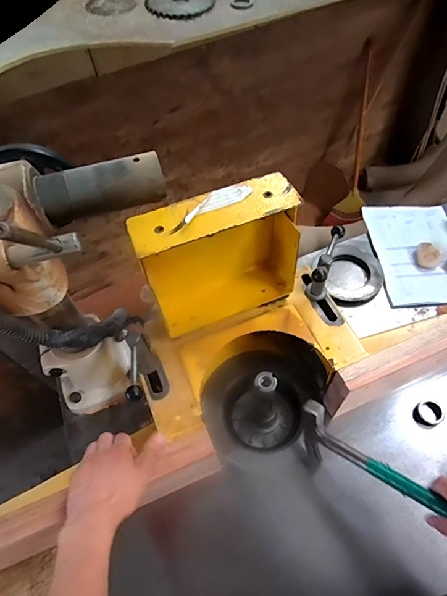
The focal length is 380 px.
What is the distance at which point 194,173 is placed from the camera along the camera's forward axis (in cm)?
187.8

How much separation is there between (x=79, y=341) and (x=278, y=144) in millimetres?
1697

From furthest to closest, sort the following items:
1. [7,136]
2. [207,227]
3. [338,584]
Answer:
[7,136], [338,584], [207,227]

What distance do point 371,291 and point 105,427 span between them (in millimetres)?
621

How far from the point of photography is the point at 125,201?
0.479 metres

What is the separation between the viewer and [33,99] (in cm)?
129.1

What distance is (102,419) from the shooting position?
705 mm

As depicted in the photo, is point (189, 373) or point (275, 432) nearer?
point (189, 373)

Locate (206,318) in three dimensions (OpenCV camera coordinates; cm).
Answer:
(-2.8, 3.5, 62.6)

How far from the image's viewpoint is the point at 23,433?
5.041 ft

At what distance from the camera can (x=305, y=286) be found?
66.3 centimetres

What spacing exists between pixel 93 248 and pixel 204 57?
881 millimetres

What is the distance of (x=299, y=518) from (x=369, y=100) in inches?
85.74

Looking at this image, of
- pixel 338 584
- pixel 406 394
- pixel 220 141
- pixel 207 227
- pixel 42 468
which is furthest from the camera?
pixel 220 141

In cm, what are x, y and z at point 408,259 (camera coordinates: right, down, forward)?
(43.4, -9.0, 87.3)

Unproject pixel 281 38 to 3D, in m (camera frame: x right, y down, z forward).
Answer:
(0.222, -0.974, 1.458)

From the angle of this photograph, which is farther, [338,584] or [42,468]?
[42,468]

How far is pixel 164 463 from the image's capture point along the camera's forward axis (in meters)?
0.499

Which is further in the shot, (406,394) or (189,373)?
(406,394)

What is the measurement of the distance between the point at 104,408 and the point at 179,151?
4.464 ft

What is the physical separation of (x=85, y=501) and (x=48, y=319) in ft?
0.821

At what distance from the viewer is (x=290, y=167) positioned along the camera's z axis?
7.014 ft

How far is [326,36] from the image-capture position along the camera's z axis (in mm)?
1700
